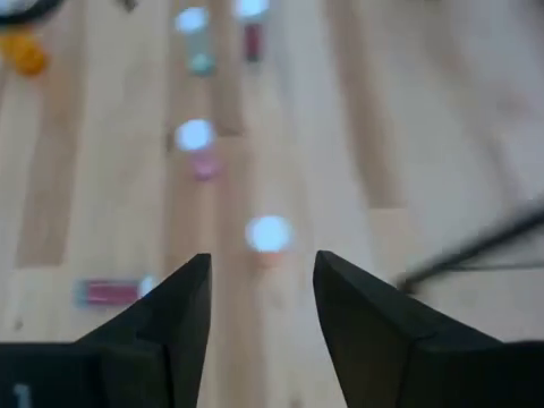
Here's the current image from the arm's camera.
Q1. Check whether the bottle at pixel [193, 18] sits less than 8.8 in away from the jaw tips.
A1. No.

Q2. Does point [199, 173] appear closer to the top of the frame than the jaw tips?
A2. Yes.

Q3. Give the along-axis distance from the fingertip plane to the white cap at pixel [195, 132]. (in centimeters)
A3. 19.2 cm.

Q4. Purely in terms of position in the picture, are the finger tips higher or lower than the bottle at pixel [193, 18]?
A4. Lower.

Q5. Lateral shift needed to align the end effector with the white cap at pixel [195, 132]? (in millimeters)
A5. Left by 37 mm.

